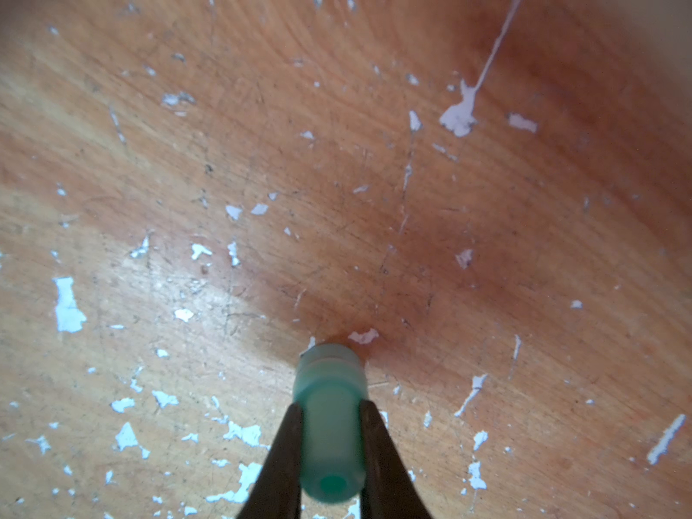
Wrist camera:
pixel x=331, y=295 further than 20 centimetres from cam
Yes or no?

No.

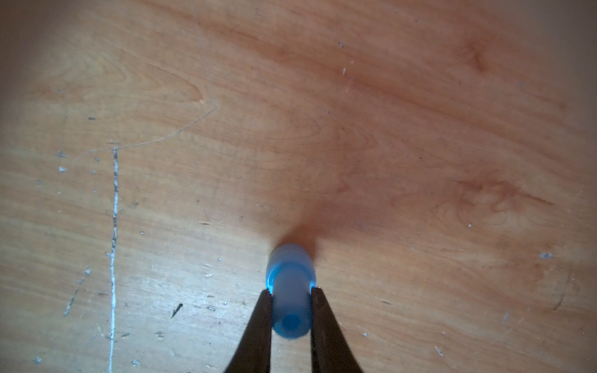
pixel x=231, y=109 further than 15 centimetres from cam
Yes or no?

No.

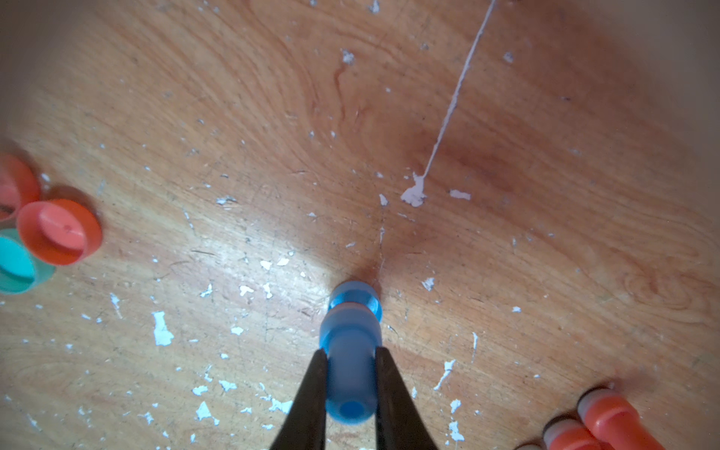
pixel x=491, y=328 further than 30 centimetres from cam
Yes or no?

No.

